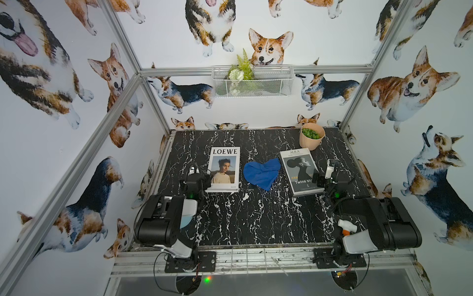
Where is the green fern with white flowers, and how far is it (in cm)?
(243, 71), 83.1 cm
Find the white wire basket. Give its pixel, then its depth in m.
(278, 80), 0.856 m
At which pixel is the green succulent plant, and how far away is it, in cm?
(310, 133), 106.2 cm
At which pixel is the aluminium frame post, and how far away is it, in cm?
(371, 67), 93.6 cm
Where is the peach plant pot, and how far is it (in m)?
(311, 135), 1.057 m
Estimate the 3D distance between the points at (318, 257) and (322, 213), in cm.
19.8
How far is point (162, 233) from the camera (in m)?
0.449
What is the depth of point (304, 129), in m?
1.090
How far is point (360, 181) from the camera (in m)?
1.001
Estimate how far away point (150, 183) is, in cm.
104.4
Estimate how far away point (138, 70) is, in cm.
91.3
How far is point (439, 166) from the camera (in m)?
0.659
